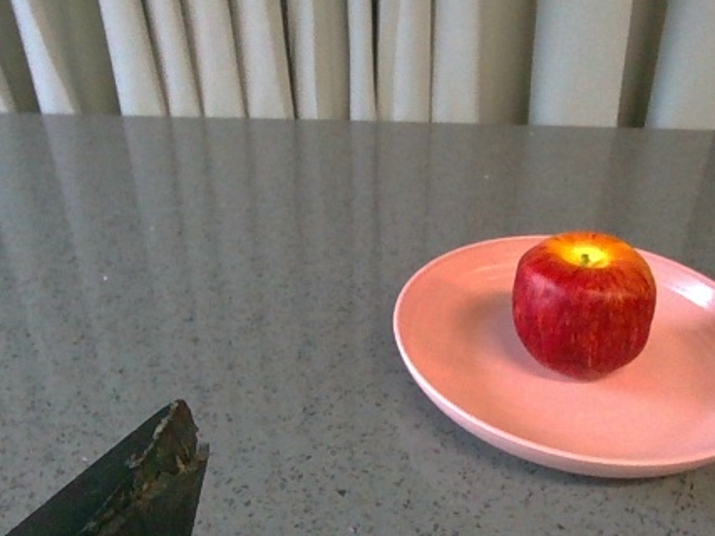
From where this photo was taken, how far away is the apple? Spell it out.
Answer:
Twelve inches
What's the actual width across the apple? Spell it out.
Answer:
Three inches
